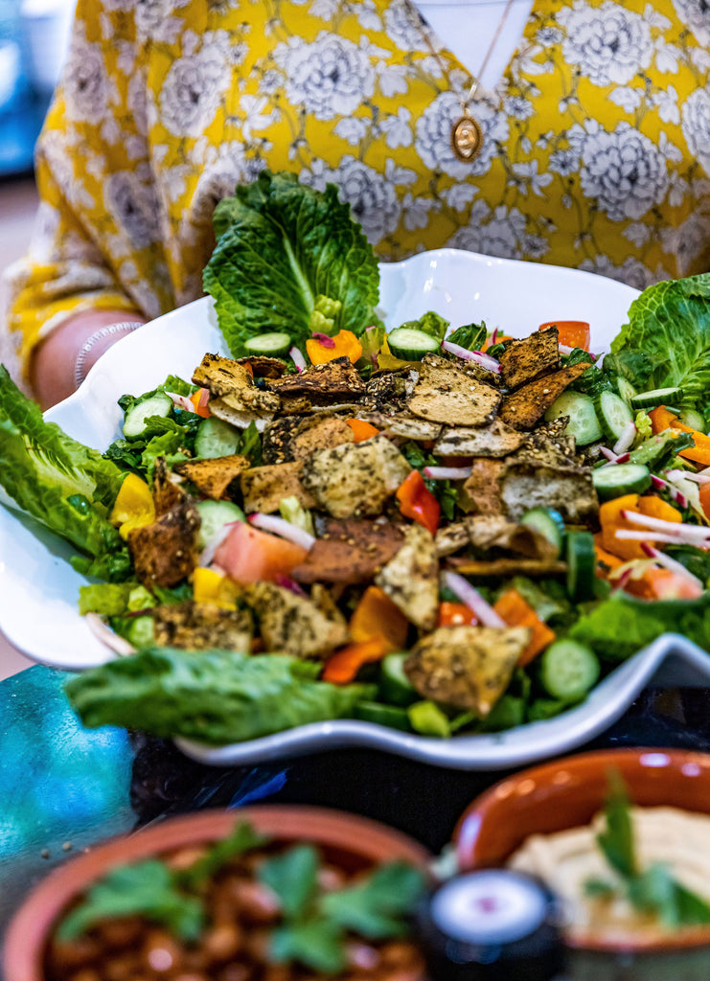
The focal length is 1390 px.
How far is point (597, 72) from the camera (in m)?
1.072
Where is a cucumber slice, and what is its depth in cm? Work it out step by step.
Pixel: (581, 565)
Edges: (580, 532), (582, 602)
Span in the image = sqrt((582 - 580)^2 + (602 - 532)^2) = 70 px
Real span ≈ 3.5 cm
Depth = focal length * real span / span in the image = 1390 * 3.5 / 70 = 69.5 cm
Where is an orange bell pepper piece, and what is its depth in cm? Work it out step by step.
Pixel: (620, 522)
Edges: (601, 540), (666, 501)
Span in the image = sqrt((666 - 601)^2 + (540 - 501)^2) = 76 px
Real span ≈ 4.1 cm
Depth = focal length * real span / span in the image = 1390 * 4.1 / 76 = 75.0 cm
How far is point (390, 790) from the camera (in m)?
0.723
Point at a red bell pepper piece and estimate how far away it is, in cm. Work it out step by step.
Pixel: (419, 501)
Edges: (406, 478), (434, 534)
Span in the image = sqrt((434 - 406)^2 + (534 - 478)^2) = 63 px
Real span ≈ 3.4 cm
Depth = focal length * real span / span in the image = 1390 * 3.4 / 63 = 75.0 cm
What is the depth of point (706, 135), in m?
1.098
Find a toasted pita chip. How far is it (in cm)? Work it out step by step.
Pixel: (466, 664)
Edges: (409, 678), (524, 650)
Span in the image = sqrt((524 - 409)^2 + (678 - 650)^2) = 118 px
Real span ≈ 5.5 cm
Depth = focal length * real span / span in the image = 1390 * 5.5 / 118 = 64.8 cm
